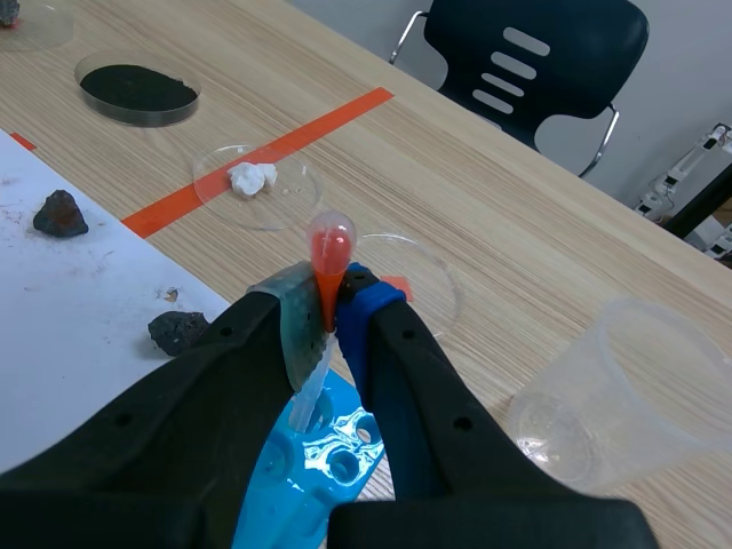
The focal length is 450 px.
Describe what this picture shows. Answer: A black gripper holds a pipette with orange-red liquid in its bulb over a wooden table set with a blue rack, shallow dishes, dark rocks and a clear cup.
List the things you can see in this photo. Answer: A gripper holding a pipette, a blue rack, a clear plastic cup, shallow round dishes, dark rocks, white paper, orange tape, a wooden table and a dark chair.
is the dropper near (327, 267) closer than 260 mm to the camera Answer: Yes.
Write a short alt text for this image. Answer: A robot-style gripper holding a plastic pipette above a table of dishes and rock samples.
